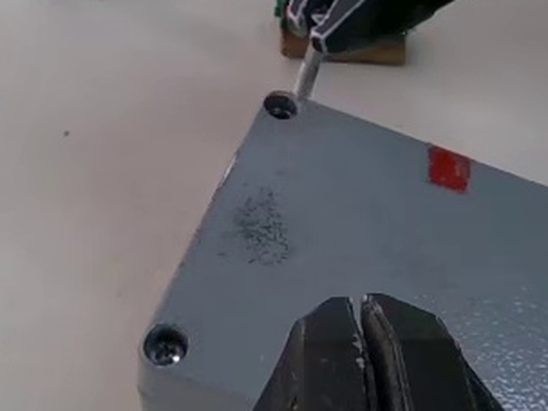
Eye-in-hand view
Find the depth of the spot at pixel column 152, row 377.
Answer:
0.128 metres
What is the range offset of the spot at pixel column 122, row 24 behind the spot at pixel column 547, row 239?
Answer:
0.098 metres
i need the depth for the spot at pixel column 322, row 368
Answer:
0.073 metres
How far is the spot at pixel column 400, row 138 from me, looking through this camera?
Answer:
0.159 metres
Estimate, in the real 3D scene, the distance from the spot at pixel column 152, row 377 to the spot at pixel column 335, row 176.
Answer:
0.056 metres
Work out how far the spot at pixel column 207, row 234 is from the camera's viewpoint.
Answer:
0.140 metres
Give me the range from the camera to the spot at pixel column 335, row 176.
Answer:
0.152 metres
